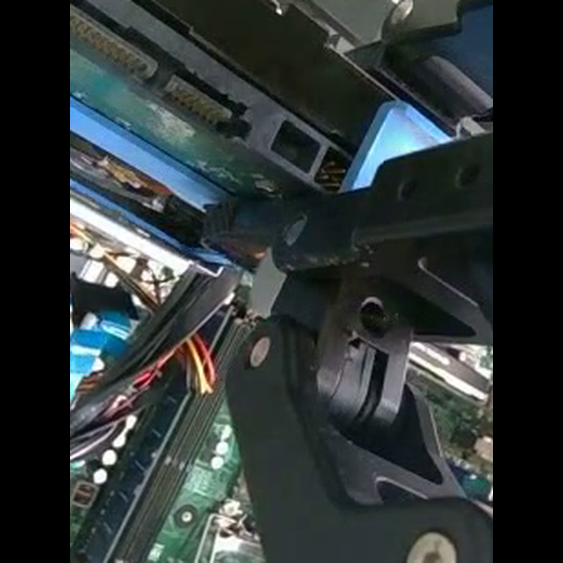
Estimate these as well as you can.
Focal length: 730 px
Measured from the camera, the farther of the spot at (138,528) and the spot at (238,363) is the spot at (138,528).
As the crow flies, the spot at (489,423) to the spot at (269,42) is 377 millimetres.
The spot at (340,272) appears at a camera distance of 111 millimetres.
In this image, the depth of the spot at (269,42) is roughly 121 millimetres.
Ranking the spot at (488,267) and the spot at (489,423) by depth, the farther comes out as the spot at (489,423).
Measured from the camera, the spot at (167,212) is 183 millimetres away.
